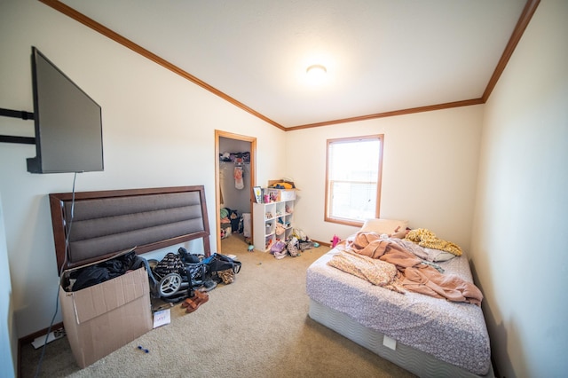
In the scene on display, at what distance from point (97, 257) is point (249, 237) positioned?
2365 millimetres

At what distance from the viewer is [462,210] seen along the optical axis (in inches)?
98.0

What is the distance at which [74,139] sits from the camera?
118 cm

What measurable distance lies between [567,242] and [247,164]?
4.15 meters

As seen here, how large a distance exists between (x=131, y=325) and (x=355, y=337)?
191 cm

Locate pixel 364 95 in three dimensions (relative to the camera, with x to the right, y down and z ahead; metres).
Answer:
(1.10, -1.28, 2.46)

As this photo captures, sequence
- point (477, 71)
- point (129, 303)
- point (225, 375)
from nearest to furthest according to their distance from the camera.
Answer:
point (225, 375)
point (129, 303)
point (477, 71)

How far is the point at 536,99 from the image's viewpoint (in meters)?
1.10

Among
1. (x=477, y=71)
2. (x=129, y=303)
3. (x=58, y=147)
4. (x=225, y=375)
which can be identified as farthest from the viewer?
(x=477, y=71)

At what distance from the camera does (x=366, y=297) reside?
1444 millimetres

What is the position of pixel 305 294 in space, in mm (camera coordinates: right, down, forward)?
(262, 1265, 2166)

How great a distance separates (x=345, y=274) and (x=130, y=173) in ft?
8.21

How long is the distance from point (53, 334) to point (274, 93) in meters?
3.43

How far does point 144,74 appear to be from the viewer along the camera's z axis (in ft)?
6.77

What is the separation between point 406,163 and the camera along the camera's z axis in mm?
2816

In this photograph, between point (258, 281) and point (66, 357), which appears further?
point (258, 281)

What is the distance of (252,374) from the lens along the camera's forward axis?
1.29 m

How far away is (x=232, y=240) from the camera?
382cm

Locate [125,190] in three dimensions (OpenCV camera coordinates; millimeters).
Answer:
(-1716, 14, 1950)

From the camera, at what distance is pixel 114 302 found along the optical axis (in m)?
1.42

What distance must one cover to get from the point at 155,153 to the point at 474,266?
403 cm

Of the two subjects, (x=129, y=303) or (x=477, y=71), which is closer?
(x=129, y=303)

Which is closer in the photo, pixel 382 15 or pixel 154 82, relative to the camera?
pixel 382 15
